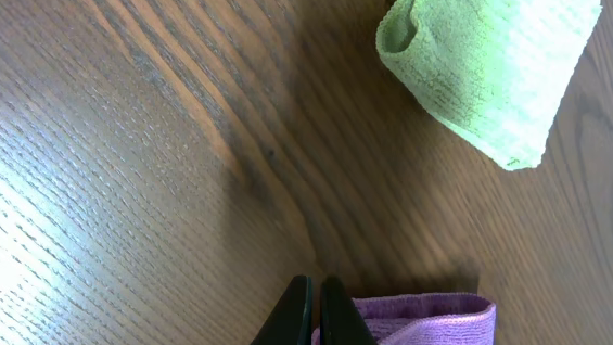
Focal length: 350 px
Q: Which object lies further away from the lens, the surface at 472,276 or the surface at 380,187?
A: The surface at 472,276 is further away.
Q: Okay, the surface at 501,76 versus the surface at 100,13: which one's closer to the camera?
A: That's the surface at 100,13.
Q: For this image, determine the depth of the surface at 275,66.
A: Estimated at 7.0 inches.
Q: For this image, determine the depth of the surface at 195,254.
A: That's 6.9 inches.
